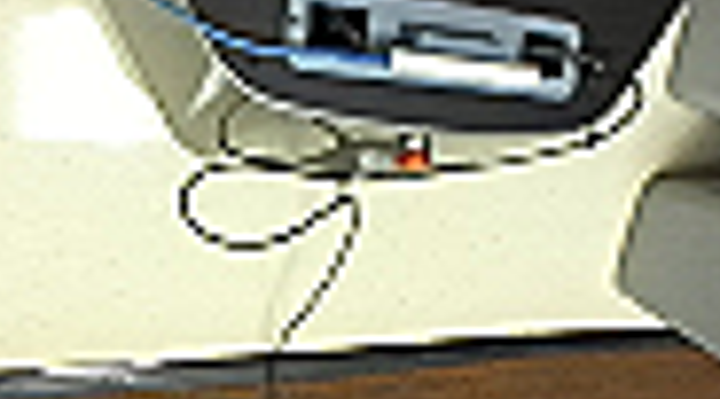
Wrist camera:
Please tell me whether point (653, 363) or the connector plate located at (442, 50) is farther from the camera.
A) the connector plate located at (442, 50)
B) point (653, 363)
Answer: B
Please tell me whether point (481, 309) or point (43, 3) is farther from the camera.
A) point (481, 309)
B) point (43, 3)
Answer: A
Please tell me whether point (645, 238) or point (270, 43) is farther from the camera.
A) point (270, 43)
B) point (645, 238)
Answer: B
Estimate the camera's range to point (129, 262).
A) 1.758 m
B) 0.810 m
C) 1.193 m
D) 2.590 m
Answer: B
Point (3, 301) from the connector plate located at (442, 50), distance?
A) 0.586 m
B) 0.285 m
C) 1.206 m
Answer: A
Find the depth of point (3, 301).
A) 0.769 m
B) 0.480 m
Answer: A
